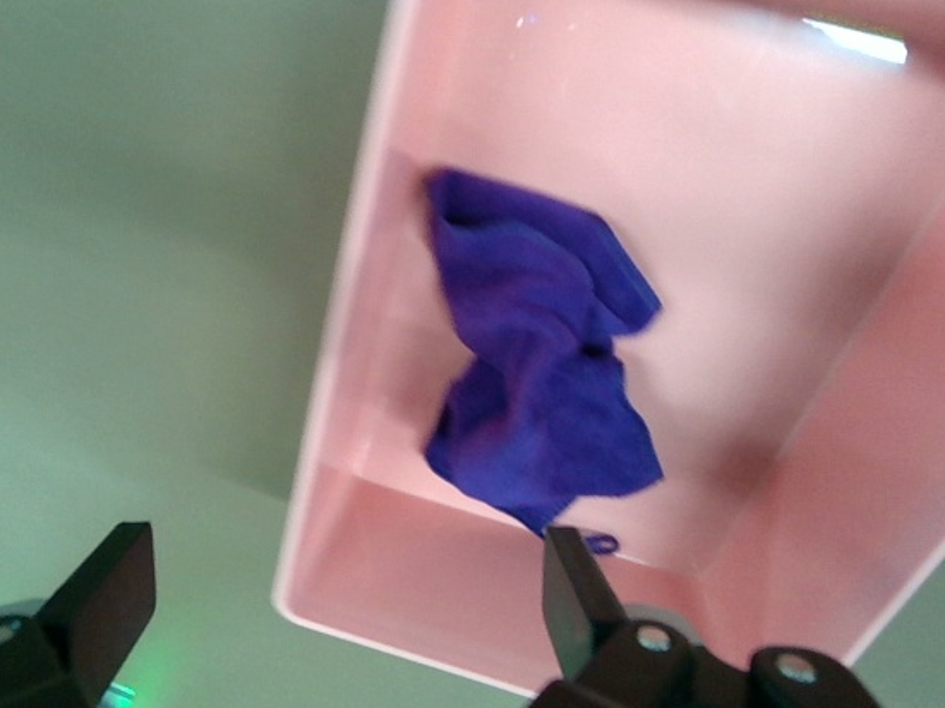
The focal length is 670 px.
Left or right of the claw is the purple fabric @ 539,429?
right
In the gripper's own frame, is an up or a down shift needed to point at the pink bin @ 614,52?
up
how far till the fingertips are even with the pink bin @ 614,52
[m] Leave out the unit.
0.134
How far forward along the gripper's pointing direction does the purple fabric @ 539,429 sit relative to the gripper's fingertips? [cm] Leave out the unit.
12.2
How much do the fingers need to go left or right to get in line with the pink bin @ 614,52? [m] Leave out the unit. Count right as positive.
0.103
